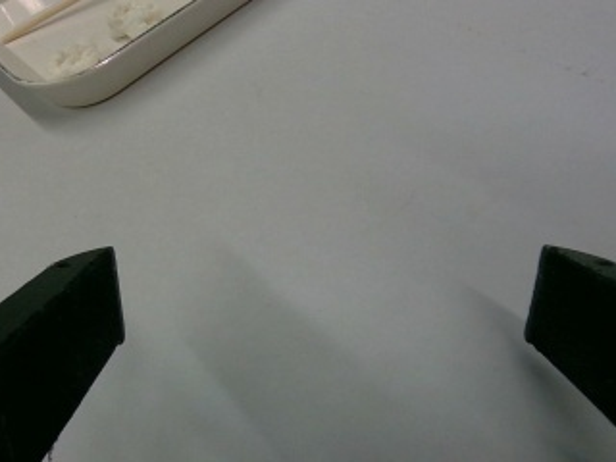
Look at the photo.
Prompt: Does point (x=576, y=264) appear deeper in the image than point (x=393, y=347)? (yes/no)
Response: No

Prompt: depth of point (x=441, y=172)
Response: 135mm

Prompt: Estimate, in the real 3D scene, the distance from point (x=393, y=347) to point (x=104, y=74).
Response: 150mm

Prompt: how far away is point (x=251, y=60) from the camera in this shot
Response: 178mm

